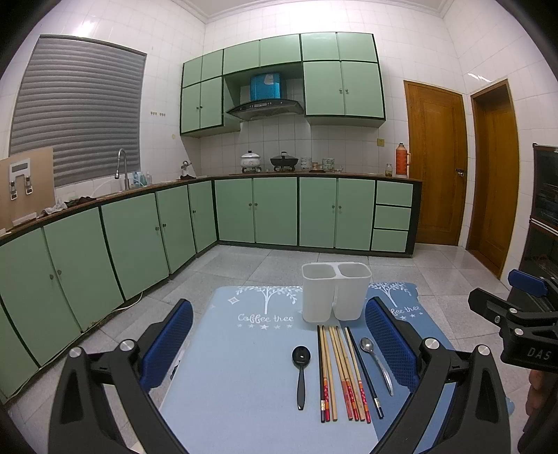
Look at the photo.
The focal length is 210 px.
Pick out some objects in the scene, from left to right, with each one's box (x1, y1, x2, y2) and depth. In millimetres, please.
black range hood: [227, 98, 303, 121]; 1975 mm
white cooking pot: [240, 151, 261, 168]; 2234 mm
black cooking pot: [270, 151, 298, 171]; 2144 mm
black spoon: [292, 346, 310, 410]; 361 mm
wooden chopstick: [335, 325, 365, 421]; 239 mm
silver metal spoon: [360, 337, 393, 396]; 374 mm
orange thermos bottle: [395, 143, 409, 176]; 1715 mm
brown wooden door: [405, 81, 467, 245]; 1797 mm

